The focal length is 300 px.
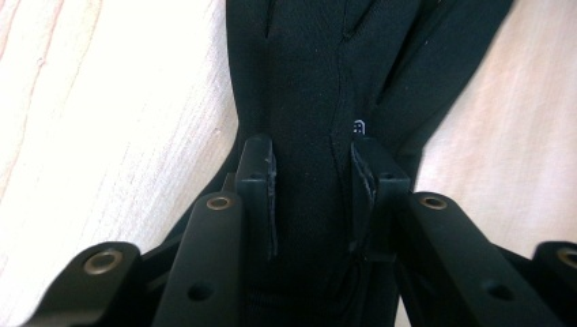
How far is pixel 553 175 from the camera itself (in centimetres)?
12.8

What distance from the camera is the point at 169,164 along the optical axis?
0.12 meters

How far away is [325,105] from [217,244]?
4.9 centimetres

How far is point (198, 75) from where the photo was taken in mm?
122

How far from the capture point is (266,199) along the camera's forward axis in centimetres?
7.3

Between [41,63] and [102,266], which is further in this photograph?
[41,63]

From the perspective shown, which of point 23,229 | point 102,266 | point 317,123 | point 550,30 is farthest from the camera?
point 550,30

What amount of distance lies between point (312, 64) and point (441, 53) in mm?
47

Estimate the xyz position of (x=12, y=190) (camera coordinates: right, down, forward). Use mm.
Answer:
(-105, 10, 111)

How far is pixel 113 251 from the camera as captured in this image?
0.06m

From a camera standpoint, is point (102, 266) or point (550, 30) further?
point (550, 30)

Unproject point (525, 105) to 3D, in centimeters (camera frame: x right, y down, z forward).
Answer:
(10.6, -2.6, 13.1)

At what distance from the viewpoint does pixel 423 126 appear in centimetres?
10.2

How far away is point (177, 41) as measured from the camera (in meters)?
0.12

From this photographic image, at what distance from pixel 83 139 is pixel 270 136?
0.08 m

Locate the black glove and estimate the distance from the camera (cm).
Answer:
(327, 82), 8.7 cm

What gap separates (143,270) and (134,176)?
0.209 feet

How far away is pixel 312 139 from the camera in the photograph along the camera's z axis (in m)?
0.09
